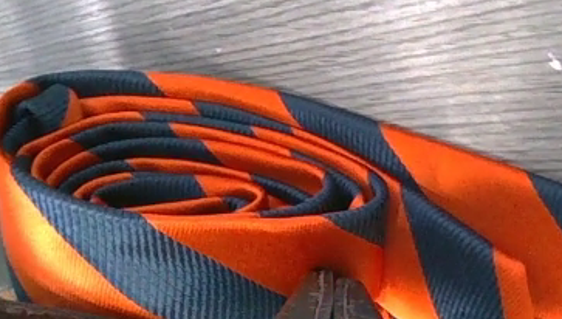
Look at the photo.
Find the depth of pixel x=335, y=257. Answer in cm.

13.7 cm

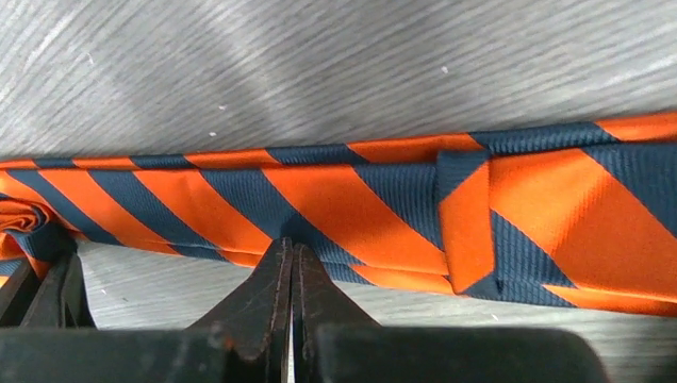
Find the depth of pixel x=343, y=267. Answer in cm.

15.3 cm

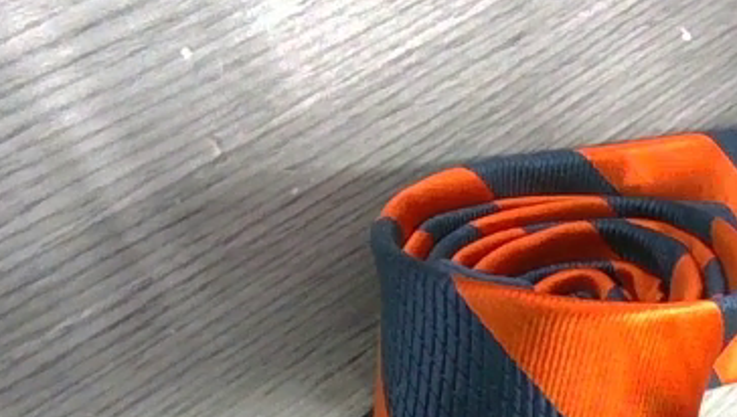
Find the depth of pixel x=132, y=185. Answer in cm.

13.3 cm

